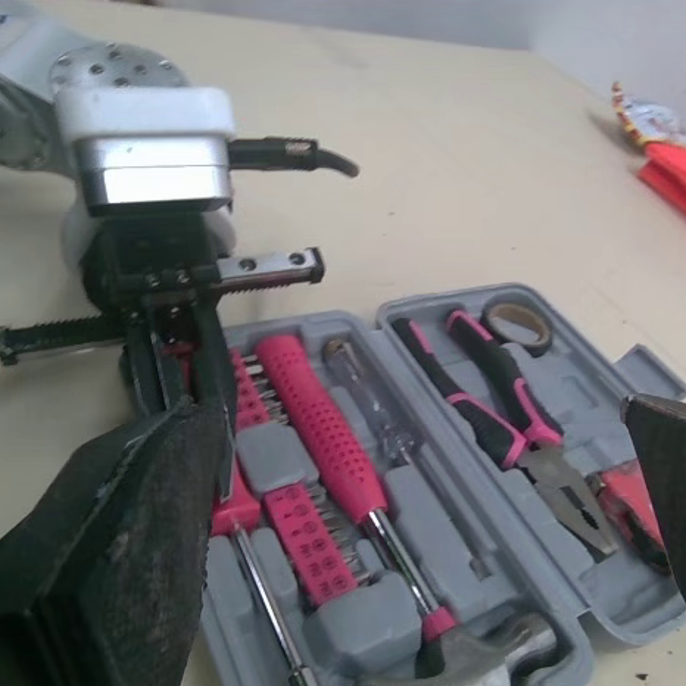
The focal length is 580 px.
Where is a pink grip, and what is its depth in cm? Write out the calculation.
Location: (346, 470)
Edges: (300, 436), (341, 415)
Size in pixels = sqrt((341 - 300)**2 + (436 - 415)**2) = 46 px
Actual size ~ 2.0 cm
Distance from the camera = focal length * actual size / size in pixels = 580 * 2.0 / 46 = 25.2 cm
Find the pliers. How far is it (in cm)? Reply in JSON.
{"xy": [523, 440], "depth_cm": 26.8}
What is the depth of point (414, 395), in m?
0.271
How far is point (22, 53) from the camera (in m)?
0.228
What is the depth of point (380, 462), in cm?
24.9
